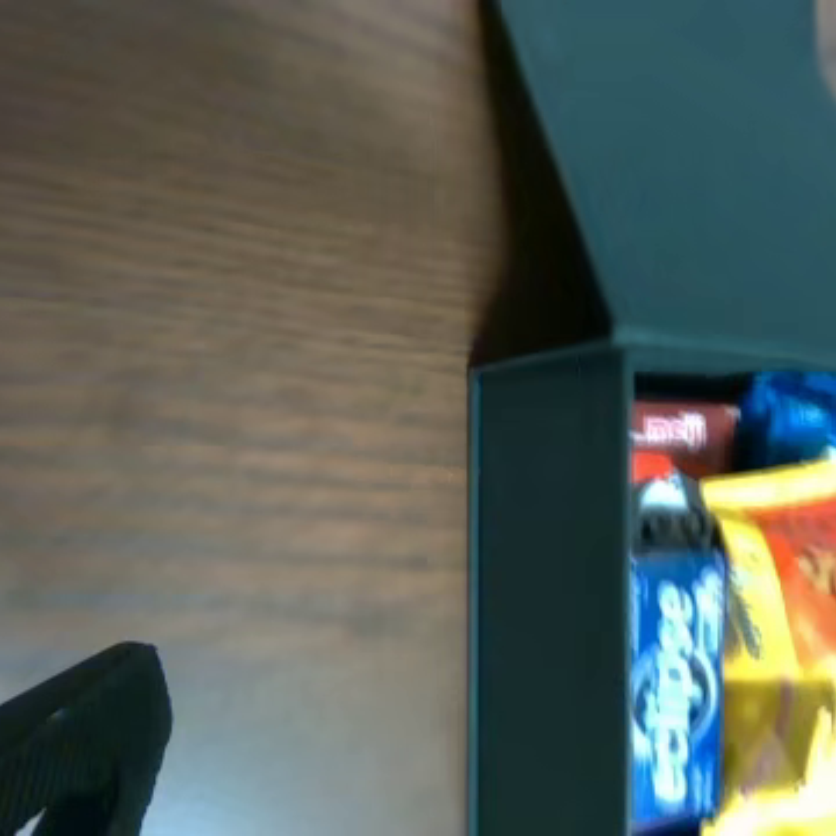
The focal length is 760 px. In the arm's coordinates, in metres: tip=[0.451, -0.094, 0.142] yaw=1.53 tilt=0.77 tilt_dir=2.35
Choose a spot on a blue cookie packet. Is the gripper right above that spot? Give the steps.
Blue cookie packet: at (674, 577)
Where the gripper would land: (221, 565)
Offset right in the image ≈ 0.104 m
Offset up in the image ≈ -0.001 m
Image right, in the arm's axes = (cos(yaw), sin(yaw)) = (cos(1.53), sin(1.53)) = (0.041, 0.999)
Image up, in the arm's axes = (-sin(yaw), cos(yaw)) = (-0.999, 0.041)
Move = offset right · image right + offset up · image up = 0.104 · (0.041, 0.999) + (-0.001) · (-0.999, 0.041) = (0.005, 0.104) m
New position = tip + move = (0.451, -0.094) + (0.005, 0.104) = (0.456, 0.010) m
Length of the move = √(0.005² + 0.104²) = 0.104 m
Lined up (within 0.02 m)? 0.104 ≥ 0.02, so no
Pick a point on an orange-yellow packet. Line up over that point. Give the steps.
Orange-yellow packet: at (788, 509)
Where the gripper would land: (221, 565)
Offset right in the image ≈ 0.145 m
Offset up in the image ≈ 0.018 m
Image right, in the arm's axes = (cos(yaw), sin(yaw)) = (cos(1.53), sin(1.53)) = (0.041, 0.999)
Image up, in the arm's axes = (-sin(yaw), cos(yaw)) = (-0.999, 0.041)
Move = offset right · image right + offset up · image up = 0.145 · (0.041, 0.999) + 0.018 · (-0.999, 0.041) = (-0.012, 0.146) m
New position = tip + move = (0.451, -0.094) + (-0.012, 0.146) = (0.439, 0.052) m
Length of the move = √((-0.012)² + 0.146²) = 0.146 m
Lined up already (within 0.02 m)? 0.146 ≥ 0.02, so no
